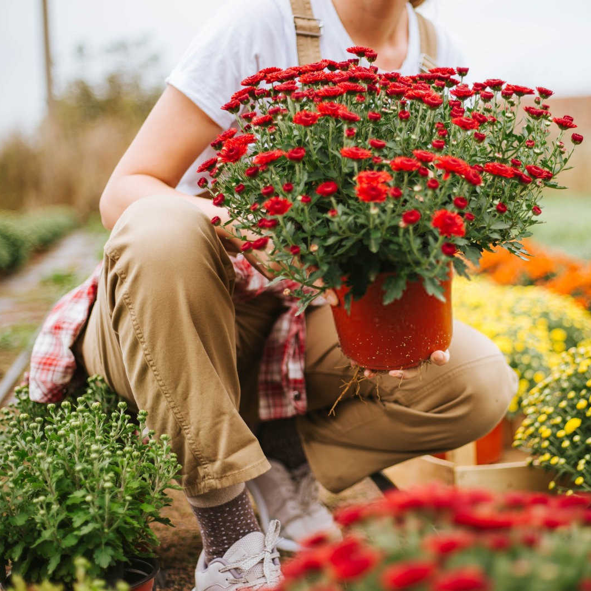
Between the khaki pant and the wooden crate, which is at greater depth?
A. the khaki pant
B. the wooden crate
Answer: B
Report the depth value at the polka dot sock at (224, 524).
A. 1.33m
B. 0.20m
C. 0.38m
D. 0.71m
Answer: A
need distance the wooden crate at (471, 471) to the polka dot sock at (224, 524)
A. 0.50m
B. 0.80m
C. 1.29m
D. 0.31m
Answer: A
